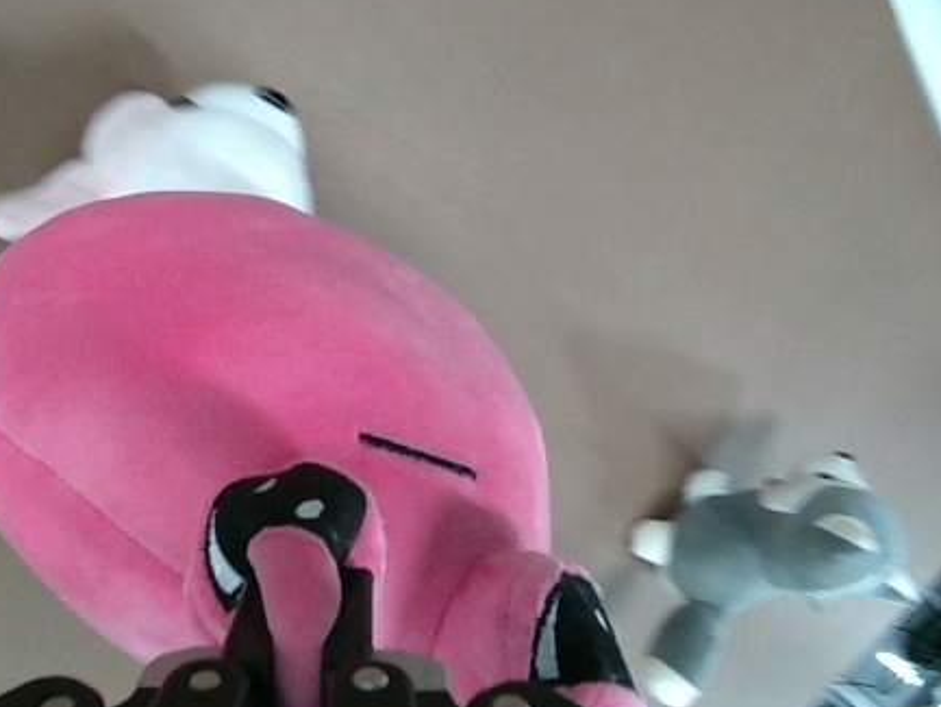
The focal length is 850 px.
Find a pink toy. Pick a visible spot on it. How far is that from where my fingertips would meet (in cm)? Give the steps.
Where the fingertips would meet: pixel (308, 650), depth ≈ 16.4 cm
Pink toy: pixel (183, 364), depth ≈ 19.8 cm
Ahead = object depth − fingertip depth = 19.8 − 16.4 = 3.4 cm
Right of the fingertips ≈ -3.1 cm
Down from the fingertips ≈ -5.5 cm
Total distance = √(ahead² + right² + down²) = √(3.4² + (-3.1)² + (-5.5)²) = 7.2 cm
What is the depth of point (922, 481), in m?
0.950
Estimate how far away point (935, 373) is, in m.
0.872
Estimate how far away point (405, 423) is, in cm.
20.2
